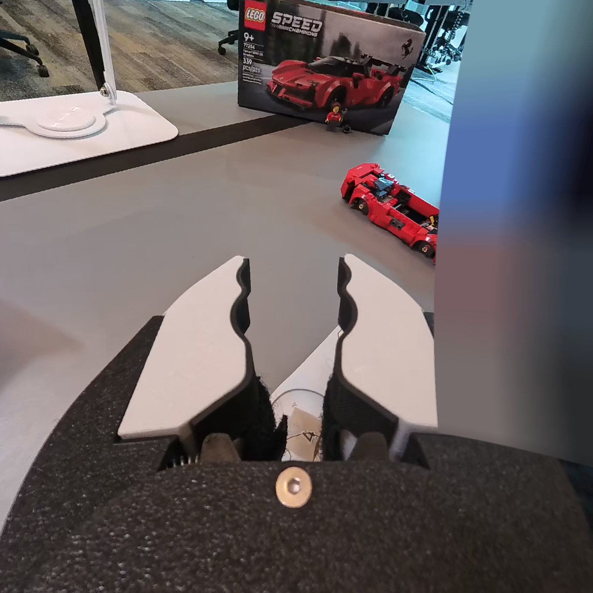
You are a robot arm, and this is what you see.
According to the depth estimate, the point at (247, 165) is 37.8 centimetres from the camera.
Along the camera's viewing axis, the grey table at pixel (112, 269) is 24.9 centimetres out.
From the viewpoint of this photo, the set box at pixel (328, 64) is 42.9 centimetres away.
